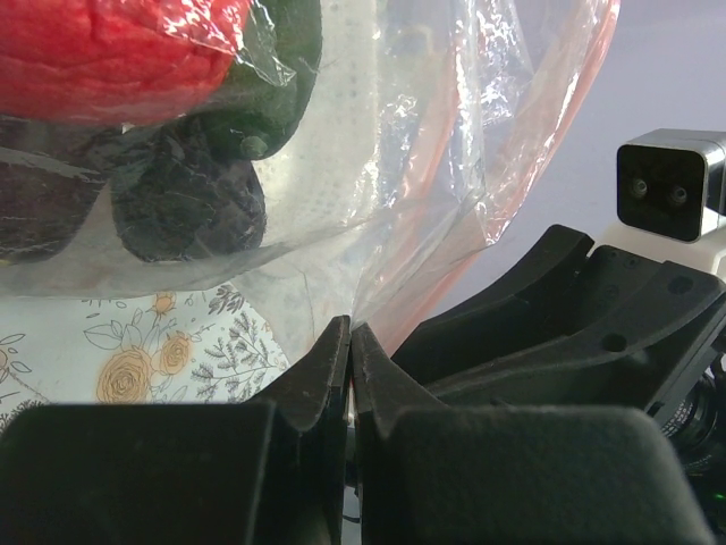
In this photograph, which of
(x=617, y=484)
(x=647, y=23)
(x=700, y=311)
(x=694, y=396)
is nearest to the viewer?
(x=617, y=484)

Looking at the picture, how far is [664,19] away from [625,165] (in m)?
0.576

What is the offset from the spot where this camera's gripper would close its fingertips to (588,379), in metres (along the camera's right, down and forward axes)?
(0.087, 0.020, 0.012)

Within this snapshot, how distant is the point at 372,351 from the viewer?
0.111m

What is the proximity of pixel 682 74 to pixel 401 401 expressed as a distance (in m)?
0.742

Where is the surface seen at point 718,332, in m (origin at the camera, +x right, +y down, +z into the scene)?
(0.131, 0.020, 0.158)

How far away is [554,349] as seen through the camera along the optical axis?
15.8 cm

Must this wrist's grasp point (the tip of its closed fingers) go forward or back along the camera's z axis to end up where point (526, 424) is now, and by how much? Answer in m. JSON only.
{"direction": "back", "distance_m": 0.116}

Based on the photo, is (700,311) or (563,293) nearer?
(700,311)

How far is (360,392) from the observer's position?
0.292 ft

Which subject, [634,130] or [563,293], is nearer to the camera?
[563,293]

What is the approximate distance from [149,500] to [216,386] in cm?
33.8

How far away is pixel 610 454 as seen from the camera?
3.1cm

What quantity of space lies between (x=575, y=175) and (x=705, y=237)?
1.704ft

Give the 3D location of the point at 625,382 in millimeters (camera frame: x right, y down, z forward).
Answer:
(101, 39, 163)

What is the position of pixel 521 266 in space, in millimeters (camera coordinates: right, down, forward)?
(78, -5, 208)

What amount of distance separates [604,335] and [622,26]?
65.9 cm

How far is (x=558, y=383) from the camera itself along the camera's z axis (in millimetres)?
157

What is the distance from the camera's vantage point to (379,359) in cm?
10.5

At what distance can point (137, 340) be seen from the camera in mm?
272

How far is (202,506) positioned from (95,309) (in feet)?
0.820

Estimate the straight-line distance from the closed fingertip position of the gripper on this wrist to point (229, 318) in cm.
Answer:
23.2

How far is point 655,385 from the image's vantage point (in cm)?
15.6

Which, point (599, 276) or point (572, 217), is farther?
point (572, 217)

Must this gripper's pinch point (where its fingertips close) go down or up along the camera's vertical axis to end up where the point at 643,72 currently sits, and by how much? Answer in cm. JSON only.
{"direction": "up", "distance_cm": 30.4}

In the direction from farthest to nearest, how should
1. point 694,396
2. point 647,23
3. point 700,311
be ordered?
point 647,23 → point 694,396 → point 700,311

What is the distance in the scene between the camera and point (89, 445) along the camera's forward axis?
0.104 feet
